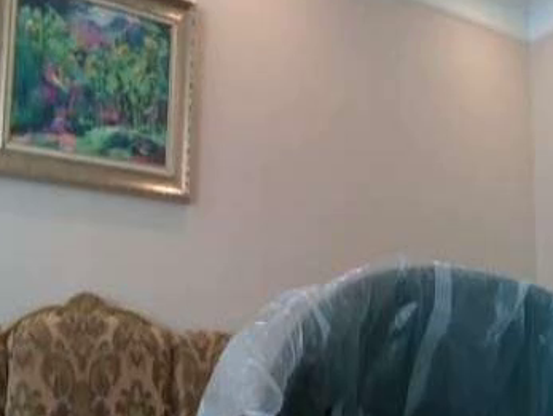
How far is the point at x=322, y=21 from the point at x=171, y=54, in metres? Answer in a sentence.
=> The Euclidean distance from the point at x=322, y=21 to the point at x=171, y=54 measures 0.81 m.
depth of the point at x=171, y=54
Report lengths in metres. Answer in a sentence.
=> The point at x=171, y=54 lies at roughly 2.16 m from the camera.
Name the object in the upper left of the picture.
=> It is a colorful painting in a gold frame.
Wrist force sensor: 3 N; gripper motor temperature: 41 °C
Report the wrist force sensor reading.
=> The wrist force sensor reads 3 N.
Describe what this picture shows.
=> A dark, rounded object covered in clear plastic stands in front of a patterned, carved-frame sofa, with a gold-framed colorful painting hanging on a pale wall.
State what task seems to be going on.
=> The task isn't clear, but it may involve the plastic-covered object in the foreground.
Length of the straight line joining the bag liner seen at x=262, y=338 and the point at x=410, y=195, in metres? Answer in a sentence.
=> The distance of the bag liner seen at x=262, y=338 from the point at x=410, y=195 is about 2.59 m.
